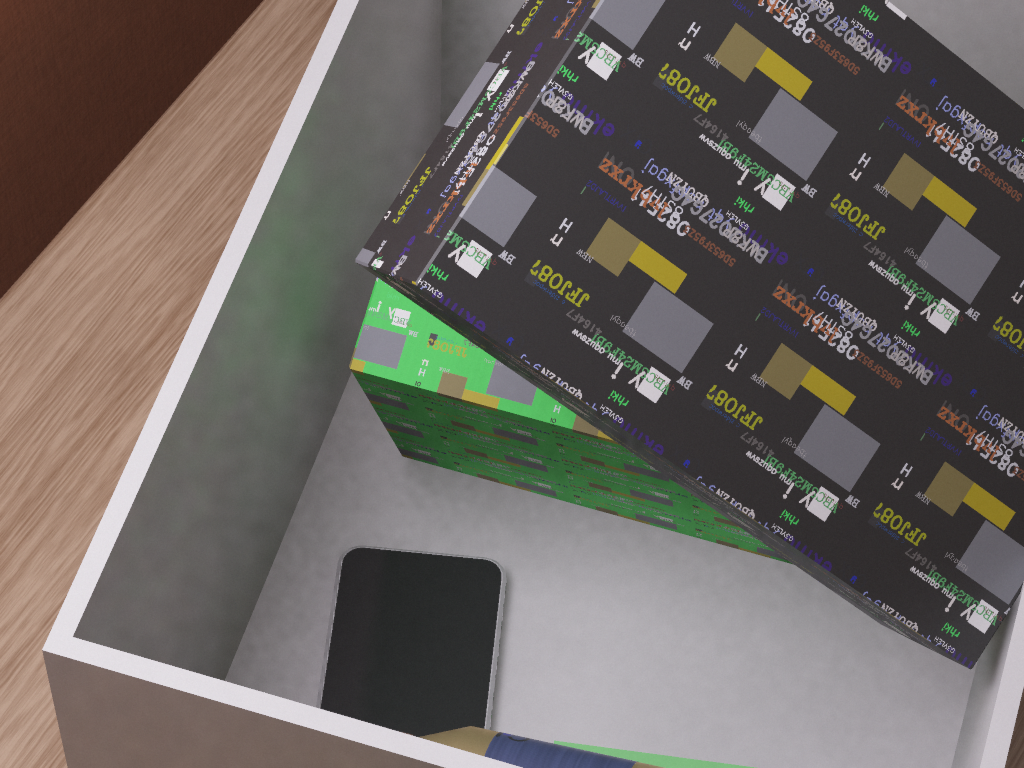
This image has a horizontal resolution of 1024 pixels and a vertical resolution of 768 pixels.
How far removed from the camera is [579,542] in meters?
1.206

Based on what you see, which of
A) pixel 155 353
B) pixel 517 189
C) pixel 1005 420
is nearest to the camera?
pixel 517 189

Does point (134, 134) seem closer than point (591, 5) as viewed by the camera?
No

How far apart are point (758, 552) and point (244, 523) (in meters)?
0.218

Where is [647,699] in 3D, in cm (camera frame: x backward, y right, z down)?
(-116.6, 5.4, 12.6)

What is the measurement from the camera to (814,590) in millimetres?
1196

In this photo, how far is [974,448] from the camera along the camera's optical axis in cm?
94.4

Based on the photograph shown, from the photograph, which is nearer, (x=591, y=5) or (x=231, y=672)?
(x=591, y=5)

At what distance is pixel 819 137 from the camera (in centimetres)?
90.9

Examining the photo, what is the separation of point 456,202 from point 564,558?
345mm

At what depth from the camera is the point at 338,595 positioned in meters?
1.179

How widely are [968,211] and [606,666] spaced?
31.4cm

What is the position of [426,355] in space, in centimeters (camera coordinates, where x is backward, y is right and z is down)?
(-107.0, -3.1, -1.0)

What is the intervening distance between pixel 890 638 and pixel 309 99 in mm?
333

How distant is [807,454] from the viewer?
92.5 centimetres

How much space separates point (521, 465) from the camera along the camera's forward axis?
116.4 cm

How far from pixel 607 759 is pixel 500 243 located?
25.1 centimetres

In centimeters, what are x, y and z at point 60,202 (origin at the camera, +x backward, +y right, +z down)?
(-145.5, -22.5, -9.0)

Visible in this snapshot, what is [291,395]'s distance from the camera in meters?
1.147

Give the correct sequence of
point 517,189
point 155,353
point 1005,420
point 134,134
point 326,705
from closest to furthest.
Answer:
point 517,189
point 1005,420
point 326,705
point 155,353
point 134,134

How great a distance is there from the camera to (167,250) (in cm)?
128.7

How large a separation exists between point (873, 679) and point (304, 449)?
24.9cm

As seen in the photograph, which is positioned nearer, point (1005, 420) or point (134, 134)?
point (1005, 420)
